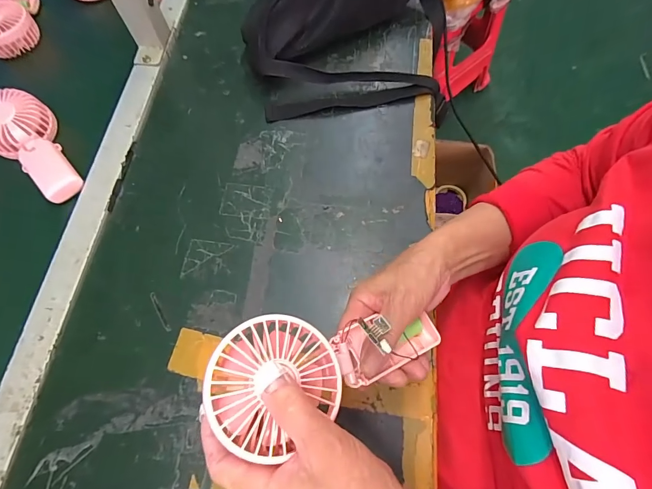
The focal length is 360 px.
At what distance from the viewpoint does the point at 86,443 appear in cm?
34.9

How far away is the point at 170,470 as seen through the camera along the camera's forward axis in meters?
0.338

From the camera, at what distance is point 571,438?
189 millimetres

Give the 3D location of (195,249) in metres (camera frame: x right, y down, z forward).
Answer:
(-0.154, 0.006, 0.425)

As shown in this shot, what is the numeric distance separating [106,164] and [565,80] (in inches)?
61.86

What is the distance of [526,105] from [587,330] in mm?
1388

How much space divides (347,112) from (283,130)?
0.090 metres

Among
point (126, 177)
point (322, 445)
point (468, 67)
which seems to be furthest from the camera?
point (468, 67)

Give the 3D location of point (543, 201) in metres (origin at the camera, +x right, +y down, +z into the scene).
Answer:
(0.203, -0.040, 0.337)

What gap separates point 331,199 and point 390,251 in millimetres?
97

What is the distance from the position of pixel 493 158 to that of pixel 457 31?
0.400m

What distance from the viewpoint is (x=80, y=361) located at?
378 millimetres

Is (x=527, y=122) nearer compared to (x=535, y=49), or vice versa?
(x=527, y=122)

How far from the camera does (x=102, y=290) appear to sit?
407 millimetres

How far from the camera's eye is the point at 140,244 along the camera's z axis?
0.432 m

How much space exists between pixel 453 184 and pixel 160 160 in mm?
829

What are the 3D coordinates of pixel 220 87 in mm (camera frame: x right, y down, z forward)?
(-153, -228, 522)

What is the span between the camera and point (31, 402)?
362mm

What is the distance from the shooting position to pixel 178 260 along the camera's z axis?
421mm

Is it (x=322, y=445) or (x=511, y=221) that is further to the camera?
(x=511, y=221)

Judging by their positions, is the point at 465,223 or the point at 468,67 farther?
the point at 468,67

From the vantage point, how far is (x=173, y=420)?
35.5cm

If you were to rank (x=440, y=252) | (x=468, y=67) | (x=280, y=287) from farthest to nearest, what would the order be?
(x=468, y=67) → (x=280, y=287) → (x=440, y=252)
